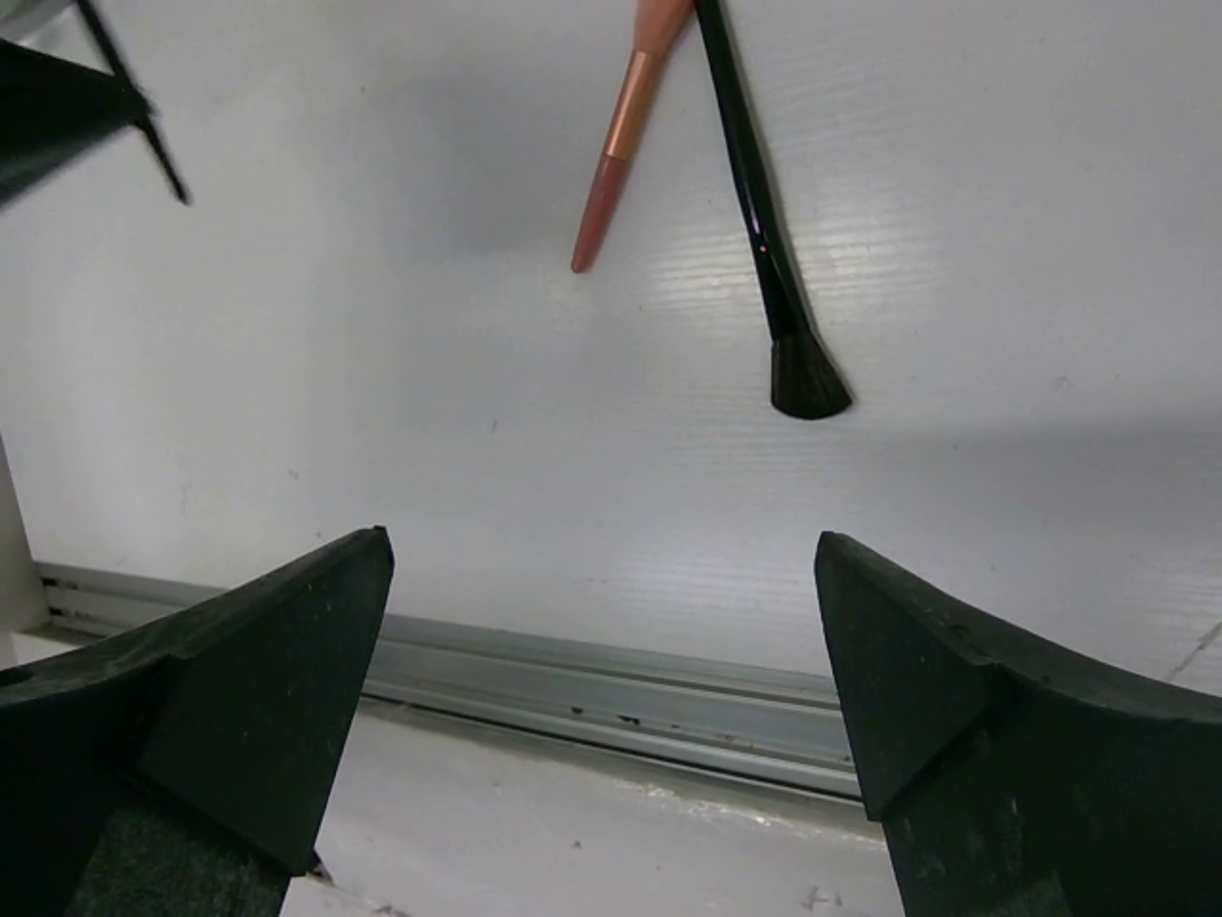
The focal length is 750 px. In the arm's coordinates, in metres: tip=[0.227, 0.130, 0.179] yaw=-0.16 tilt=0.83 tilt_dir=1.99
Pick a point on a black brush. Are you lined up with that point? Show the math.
Black brush: at (808, 386)
Where the gripper would land, going straight down: (836, 430)
Error right in the picture ≈ -0.009 m
Error up in the picture ≈ 0.017 m
Picture right, in the arm's axes = (cos(yaw), sin(yaw)) = (cos(-0.16), sin(-0.16)) = (0.987, -0.159)
Picture up, in the arm's axes = (-sin(yaw), cos(yaw)) = (0.159, 0.987)
Move = error right · picture right + error up · picture up = -0.009 · (0.987, -0.159) + 0.017 · (0.159, 0.987) = (-0.006, 0.018) m
Goal = tip + move = (0.227, 0.130) + (-0.006, 0.018) = (0.221, 0.148) m
Distance to move = √((-0.006)² + 0.018²) = 0.019 m
Lined up (within 0.02 m)? 0.019 < 0.02, so yes
